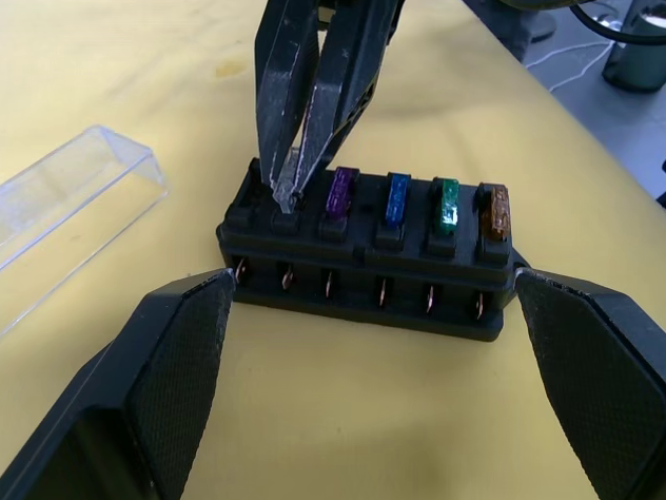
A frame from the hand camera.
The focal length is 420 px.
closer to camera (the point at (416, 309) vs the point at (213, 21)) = point at (416, 309)
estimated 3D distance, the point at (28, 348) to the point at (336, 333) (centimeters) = 10.6
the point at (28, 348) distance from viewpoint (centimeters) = 14.2
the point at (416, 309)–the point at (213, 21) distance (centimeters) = 28.9
